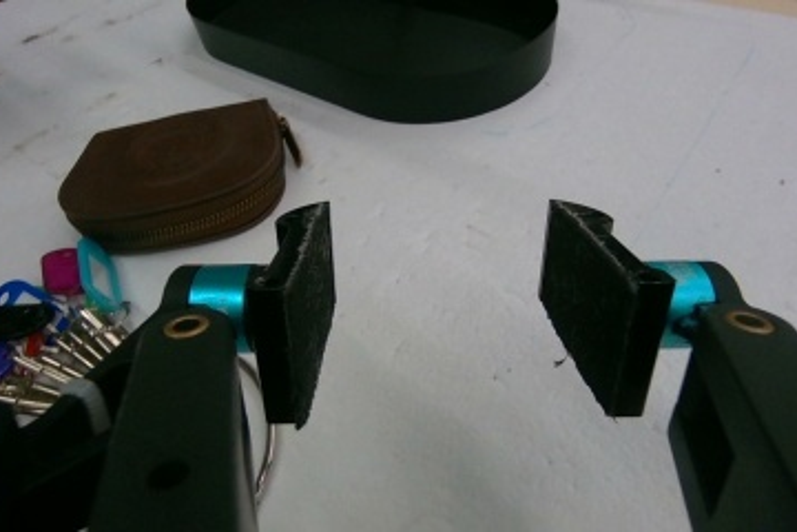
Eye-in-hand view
1. Does the brown leather pouch at x=173, y=182 come before or after the image centre in a left-to-right scan?
before
2. Swinging the camera to the right, is the brown leather pouch at x=173, y=182 lost from view later or earlier than the middle of the current shot?
earlier
